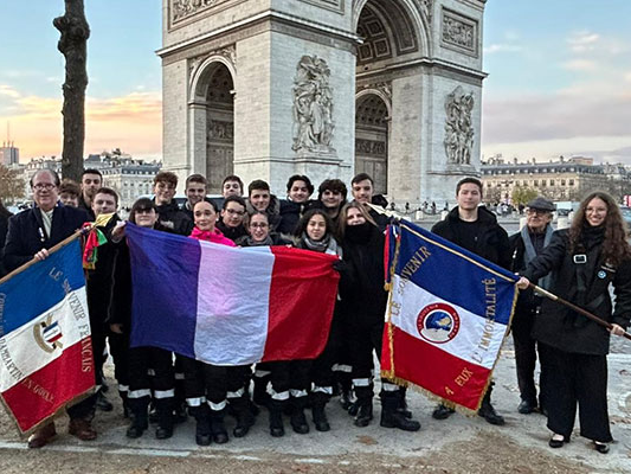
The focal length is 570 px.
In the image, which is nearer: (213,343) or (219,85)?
(213,343)

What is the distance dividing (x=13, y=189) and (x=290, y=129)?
58.4 meters

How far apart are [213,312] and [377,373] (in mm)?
2266

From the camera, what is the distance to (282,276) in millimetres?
4527

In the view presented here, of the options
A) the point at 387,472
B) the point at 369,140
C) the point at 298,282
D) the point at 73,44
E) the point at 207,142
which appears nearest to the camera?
the point at 387,472

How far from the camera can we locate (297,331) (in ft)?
14.9

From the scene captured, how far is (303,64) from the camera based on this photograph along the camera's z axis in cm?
2248

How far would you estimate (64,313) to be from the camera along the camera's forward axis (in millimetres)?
4182

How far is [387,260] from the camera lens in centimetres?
455

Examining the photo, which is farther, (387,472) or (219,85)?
(219,85)

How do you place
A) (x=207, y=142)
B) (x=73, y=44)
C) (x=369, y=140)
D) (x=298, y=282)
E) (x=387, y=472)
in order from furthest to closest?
(x=369, y=140)
(x=207, y=142)
(x=73, y=44)
(x=298, y=282)
(x=387, y=472)

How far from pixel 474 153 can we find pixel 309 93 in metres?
11.4

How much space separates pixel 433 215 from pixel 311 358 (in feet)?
76.6

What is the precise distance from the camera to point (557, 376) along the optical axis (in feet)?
14.6

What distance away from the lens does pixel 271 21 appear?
21251 millimetres

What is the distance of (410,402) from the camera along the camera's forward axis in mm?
5221

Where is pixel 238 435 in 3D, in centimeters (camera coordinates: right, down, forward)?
(-59, 151, 433)

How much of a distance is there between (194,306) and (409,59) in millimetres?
25860

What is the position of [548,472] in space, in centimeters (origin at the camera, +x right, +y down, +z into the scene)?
(154, 156, 390)

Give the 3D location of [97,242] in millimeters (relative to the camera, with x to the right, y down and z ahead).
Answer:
(-1654, 40, 4247)

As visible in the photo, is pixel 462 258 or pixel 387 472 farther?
pixel 462 258

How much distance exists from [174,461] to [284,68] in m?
19.7

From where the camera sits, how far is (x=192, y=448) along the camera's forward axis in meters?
4.10
